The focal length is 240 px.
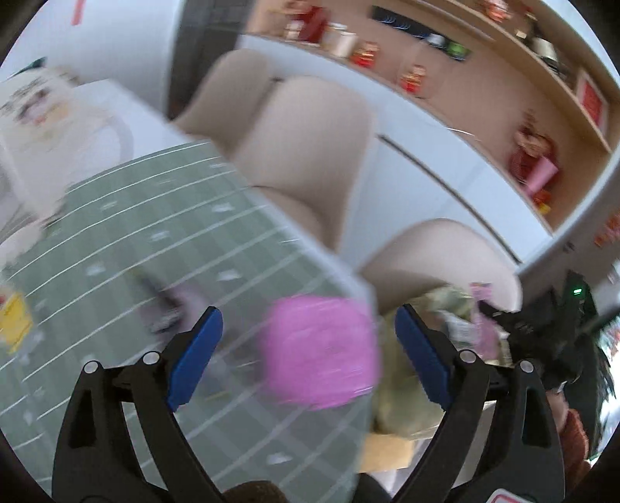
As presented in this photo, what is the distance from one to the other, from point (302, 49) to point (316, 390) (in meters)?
1.094

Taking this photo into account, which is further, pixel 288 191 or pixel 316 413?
pixel 288 191

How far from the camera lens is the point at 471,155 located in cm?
62.9

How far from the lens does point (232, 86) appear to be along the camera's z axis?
766 millimetres

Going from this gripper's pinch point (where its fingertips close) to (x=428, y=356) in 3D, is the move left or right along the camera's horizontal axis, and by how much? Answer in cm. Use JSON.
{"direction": "right", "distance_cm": 4.8}

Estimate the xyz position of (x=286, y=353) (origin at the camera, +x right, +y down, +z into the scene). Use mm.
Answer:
(-14, 71, 148)

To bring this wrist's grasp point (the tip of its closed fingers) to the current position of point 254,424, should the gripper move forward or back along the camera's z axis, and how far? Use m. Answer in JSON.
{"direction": "forward", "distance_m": 0.047}

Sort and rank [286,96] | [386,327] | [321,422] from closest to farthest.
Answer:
[321,422]
[386,327]
[286,96]

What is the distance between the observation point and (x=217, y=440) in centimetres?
15.5

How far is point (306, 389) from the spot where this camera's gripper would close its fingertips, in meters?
0.059

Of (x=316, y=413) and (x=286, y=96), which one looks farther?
(x=286, y=96)

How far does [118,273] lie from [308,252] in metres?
0.251

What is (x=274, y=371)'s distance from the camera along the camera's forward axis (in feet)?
0.463

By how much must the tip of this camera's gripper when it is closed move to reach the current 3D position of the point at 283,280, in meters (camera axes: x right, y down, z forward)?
(-0.029, 0.006, 0.159)

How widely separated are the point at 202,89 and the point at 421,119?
3.031 feet

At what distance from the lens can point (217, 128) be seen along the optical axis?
890 mm

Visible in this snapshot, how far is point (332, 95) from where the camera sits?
65.5cm

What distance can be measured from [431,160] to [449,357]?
0.841 metres

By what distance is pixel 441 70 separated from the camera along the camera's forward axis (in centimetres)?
69.7

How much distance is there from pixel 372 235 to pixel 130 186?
0.943m

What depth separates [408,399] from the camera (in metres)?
0.239

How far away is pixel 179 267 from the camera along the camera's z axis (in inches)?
9.78

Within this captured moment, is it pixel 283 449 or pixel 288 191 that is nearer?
pixel 283 449

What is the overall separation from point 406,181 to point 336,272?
2.193 ft

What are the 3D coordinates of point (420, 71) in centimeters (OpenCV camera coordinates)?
(48.5, -75.9, 73.5)

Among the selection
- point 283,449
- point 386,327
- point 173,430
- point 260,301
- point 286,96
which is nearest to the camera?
point 173,430

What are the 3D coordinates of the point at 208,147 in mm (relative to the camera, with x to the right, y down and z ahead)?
(-187, -188, 396)
